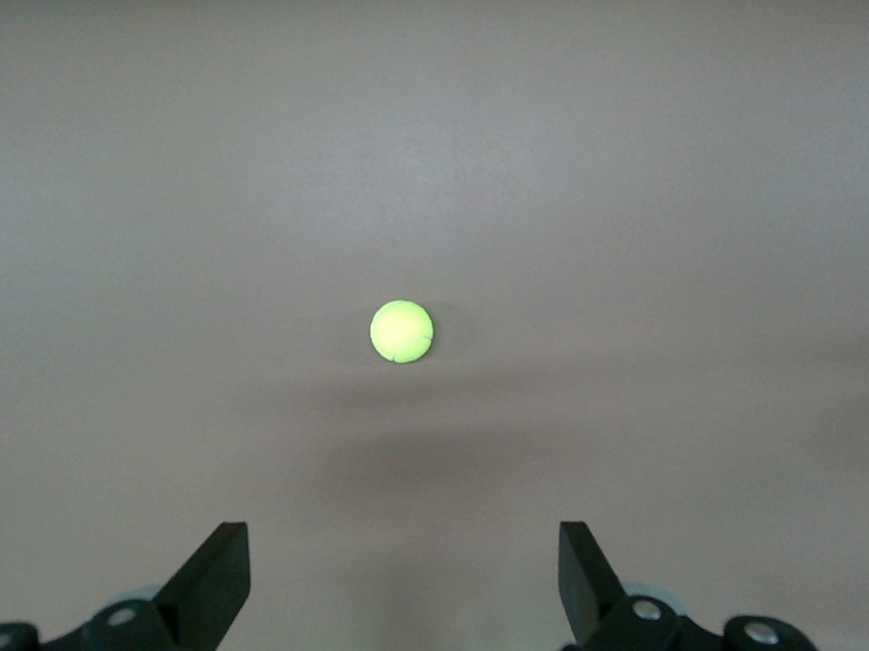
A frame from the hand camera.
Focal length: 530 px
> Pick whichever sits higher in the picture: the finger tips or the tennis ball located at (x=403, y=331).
the tennis ball located at (x=403, y=331)
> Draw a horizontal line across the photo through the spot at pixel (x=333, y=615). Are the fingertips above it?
yes
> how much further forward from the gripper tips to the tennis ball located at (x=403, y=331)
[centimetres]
38.5
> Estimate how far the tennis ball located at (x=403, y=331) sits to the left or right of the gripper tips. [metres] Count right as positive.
-0.026
